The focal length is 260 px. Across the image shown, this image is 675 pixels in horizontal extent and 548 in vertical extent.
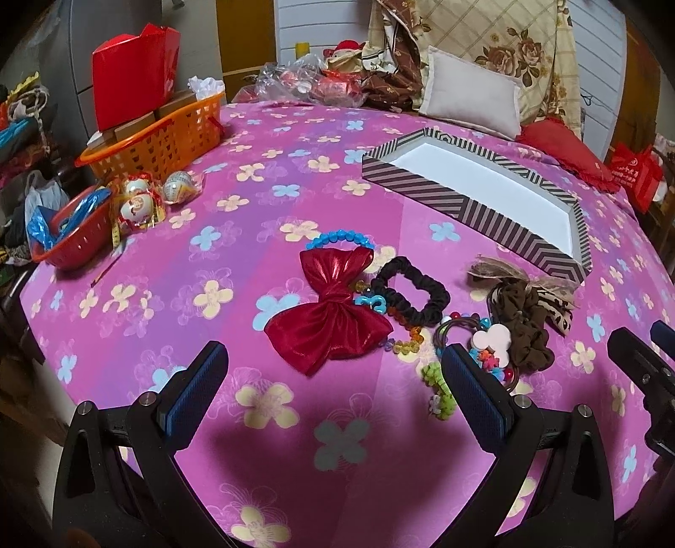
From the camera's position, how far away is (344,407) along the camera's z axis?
156 millimetres

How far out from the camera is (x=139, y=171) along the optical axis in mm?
305

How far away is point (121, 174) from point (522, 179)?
2.238 ft

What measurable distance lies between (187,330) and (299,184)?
0.239 m

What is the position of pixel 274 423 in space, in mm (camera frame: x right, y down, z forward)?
(-39, 97, 148)

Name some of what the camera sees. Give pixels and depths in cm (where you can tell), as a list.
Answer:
- red bowl (73,237)
- blue bead bracelet (340,238)
- red bow (327,312): 18.3 cm
- striped tray (468,202): 25.9 cm
- red bag (133,74)
- orange basket (169,139): 34.2 cm

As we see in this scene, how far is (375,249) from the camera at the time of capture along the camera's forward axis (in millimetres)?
254

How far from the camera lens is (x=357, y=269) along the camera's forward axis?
197mm

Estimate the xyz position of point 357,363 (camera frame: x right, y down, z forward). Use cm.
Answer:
(1.7, 6.2, 17.8)

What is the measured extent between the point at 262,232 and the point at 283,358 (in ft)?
0.502

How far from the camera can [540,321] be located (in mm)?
171

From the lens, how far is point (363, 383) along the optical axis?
168 millimetres

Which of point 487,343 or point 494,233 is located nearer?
point 487,343

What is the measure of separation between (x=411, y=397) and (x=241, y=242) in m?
0.219

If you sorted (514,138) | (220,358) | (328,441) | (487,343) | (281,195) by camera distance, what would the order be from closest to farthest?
(220,358) < (328,441) < (487,343) < (281,195) < (514,138)

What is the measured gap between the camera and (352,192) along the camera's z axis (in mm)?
323

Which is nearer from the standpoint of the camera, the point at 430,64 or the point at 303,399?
the point at 303,399

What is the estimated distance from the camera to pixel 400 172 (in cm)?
29.9
